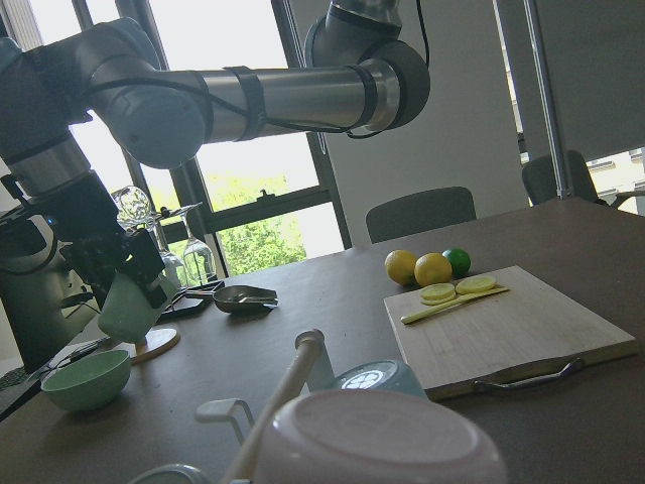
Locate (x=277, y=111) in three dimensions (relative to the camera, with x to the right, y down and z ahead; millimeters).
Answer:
(-50, -148, 522)

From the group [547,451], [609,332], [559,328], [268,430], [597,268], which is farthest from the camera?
[597,268]

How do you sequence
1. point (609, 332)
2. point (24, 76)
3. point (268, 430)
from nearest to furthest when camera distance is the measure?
point (268, 430)
point (24, 76)
point (609, 332)

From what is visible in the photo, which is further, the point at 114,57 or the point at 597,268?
the point at 597,268

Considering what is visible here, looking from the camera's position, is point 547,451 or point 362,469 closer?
point 362,469

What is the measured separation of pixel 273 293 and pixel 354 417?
902 mm

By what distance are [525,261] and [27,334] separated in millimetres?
960

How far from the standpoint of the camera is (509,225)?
1.141 metres

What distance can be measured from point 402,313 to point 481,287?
127mm

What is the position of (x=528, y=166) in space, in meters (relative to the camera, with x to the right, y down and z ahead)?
(0.823, -0.312, 1.877)

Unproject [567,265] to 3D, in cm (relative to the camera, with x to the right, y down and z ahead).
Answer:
(41.0, 3.5, 78.5)

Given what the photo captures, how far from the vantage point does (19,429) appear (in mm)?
734

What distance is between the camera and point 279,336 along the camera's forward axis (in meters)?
0.827

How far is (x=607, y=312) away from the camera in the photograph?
0.595 metres

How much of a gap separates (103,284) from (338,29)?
0.451m

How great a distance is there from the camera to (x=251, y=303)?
993mm

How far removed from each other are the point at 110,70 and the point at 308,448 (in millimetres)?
431

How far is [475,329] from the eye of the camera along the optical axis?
62.3 centimetres

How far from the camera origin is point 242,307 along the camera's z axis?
3.293 ft

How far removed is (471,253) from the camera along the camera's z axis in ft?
3.288

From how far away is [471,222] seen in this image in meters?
1.287

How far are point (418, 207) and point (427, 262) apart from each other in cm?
101.2
